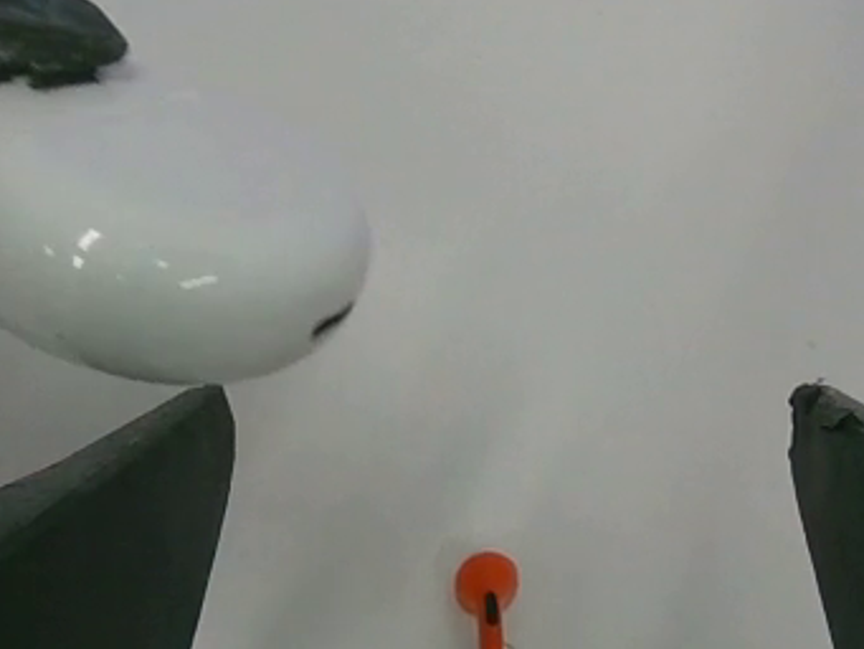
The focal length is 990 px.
### Scanning this image right to left, as in Arabic, would you reach the white earbud seen at column 158, row 237 after or before the centre?
after

### Starting at the middle of the photo, does the path to the white earbud seen at column 158, row 237 head towards or away from the right border?
away from

